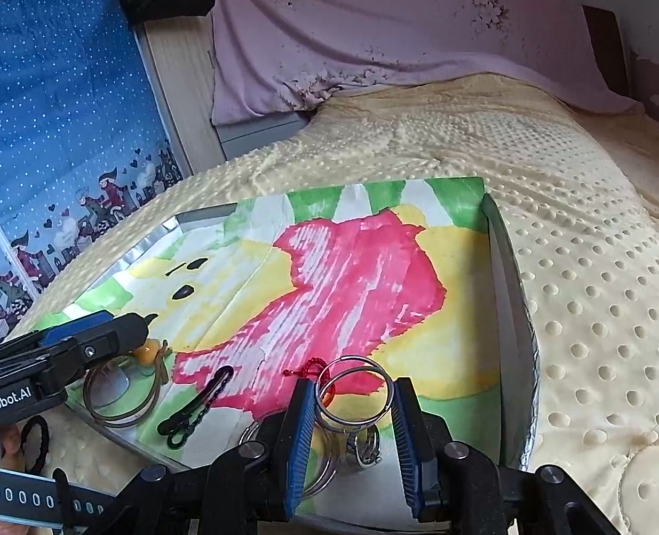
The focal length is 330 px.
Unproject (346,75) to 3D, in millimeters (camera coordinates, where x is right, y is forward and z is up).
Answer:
(53, 1125, 752)

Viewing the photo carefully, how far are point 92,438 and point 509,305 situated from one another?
0.840 feet

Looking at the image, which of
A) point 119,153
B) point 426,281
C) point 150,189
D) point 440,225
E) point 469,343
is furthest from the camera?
point 150,189

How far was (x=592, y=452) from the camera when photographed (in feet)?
0.28

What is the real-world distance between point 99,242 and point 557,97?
4.272 ft

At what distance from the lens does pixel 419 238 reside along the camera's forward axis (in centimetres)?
24.6

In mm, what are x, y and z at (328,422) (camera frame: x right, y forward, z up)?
(-1, 131, -67)

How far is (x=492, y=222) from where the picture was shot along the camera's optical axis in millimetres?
218

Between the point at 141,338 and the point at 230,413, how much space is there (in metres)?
0.06

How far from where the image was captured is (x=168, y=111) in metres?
1.14

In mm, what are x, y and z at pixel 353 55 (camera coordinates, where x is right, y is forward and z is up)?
(82, 1126, 863)

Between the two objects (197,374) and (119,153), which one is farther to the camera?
(119,153)

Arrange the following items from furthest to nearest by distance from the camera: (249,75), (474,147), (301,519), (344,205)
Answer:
(249,75) → (474,147) → (344,205) → (301,519)

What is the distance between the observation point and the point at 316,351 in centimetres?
17.5

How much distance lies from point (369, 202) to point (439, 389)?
183mm

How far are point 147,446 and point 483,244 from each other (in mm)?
254

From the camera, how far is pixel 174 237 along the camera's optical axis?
366mm

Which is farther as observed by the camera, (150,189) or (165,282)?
(150,189)

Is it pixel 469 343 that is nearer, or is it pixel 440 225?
pixel 469 343

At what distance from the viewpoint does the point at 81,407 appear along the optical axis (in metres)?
0.16

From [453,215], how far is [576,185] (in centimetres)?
18.4

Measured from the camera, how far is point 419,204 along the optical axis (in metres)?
0.26

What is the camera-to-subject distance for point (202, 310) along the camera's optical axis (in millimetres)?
237
